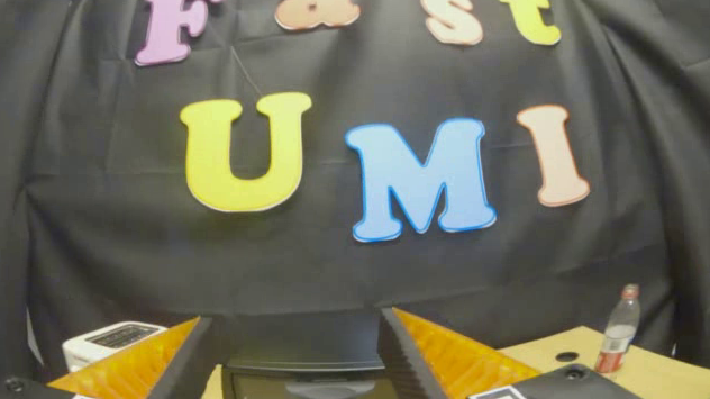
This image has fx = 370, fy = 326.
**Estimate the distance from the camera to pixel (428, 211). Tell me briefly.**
Pixel (428, 211) sits about 873 mm away.

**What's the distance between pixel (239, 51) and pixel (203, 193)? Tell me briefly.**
Close to 482 mm.

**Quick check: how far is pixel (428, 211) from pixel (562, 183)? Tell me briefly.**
About 417 mm, straight-line.

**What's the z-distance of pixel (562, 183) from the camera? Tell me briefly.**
About 898 mm.

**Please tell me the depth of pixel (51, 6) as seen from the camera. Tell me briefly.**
About 775 mm.

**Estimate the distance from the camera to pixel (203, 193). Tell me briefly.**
Looks like 832 mm.

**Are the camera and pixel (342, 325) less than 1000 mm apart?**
yes

